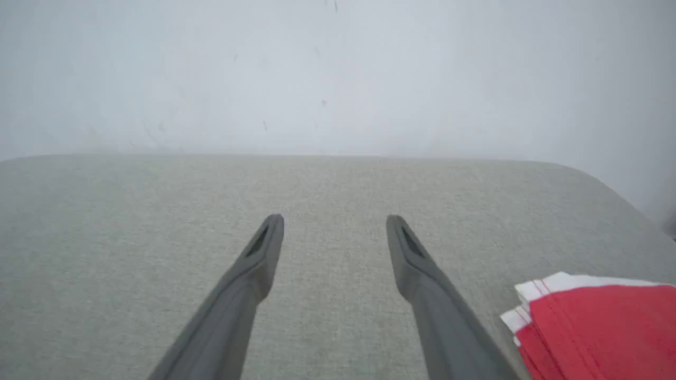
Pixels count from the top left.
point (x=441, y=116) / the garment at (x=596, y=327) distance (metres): 0.420
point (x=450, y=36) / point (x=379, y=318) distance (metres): 0.437
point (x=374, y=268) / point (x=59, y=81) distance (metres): 0.726
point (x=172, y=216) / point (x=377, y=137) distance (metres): 0.392
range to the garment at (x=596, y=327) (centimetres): 14.5
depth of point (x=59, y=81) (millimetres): 504
